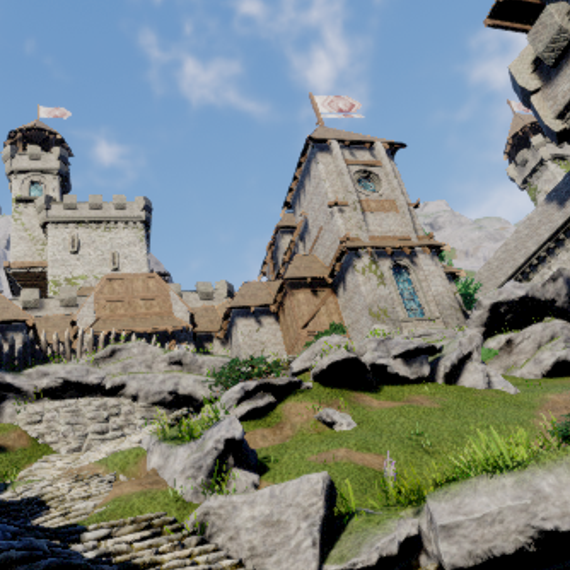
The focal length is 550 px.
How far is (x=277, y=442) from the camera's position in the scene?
14330 millimetres

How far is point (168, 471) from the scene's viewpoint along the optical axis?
11765 mm

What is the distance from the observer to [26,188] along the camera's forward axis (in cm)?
6471

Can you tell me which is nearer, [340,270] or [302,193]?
[340,270]

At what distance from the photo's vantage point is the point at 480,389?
61.1 ft

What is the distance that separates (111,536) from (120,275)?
26.9 m

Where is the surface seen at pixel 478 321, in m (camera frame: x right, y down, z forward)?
(9.80, 1.92, 27.02)

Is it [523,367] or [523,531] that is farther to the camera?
[523,367]

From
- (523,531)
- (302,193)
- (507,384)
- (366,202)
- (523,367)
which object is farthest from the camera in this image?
(302,193)

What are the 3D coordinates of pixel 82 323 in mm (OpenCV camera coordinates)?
(-11656, 2351, 32192)

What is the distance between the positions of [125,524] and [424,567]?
5.27 m

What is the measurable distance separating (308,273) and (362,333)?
5526 millimetres

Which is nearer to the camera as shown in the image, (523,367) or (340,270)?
(523,367)

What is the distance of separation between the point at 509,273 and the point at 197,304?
91.0ft

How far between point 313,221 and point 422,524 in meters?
30.4

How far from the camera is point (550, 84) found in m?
21.4

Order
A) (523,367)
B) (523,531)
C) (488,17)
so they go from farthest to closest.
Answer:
(488,17), (523,367), (523,531)

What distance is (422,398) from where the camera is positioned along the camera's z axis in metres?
17.7

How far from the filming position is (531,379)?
75.2ft

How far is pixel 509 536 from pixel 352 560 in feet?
7.35

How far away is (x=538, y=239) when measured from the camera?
39115 millimetres

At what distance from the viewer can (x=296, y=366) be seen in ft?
62.2

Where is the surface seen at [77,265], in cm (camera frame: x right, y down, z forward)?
(-2120, -178, 5755)
